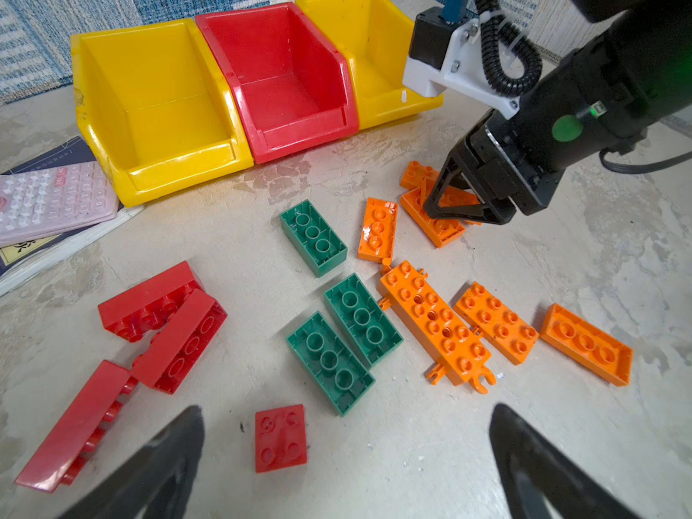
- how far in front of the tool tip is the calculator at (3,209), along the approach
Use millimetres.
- Approximately 179 mm
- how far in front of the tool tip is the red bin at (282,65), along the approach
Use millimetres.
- Approximately 410 mm
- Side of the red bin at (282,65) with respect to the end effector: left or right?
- Left
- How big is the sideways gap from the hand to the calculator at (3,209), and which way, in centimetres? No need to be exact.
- Left by 29 cm
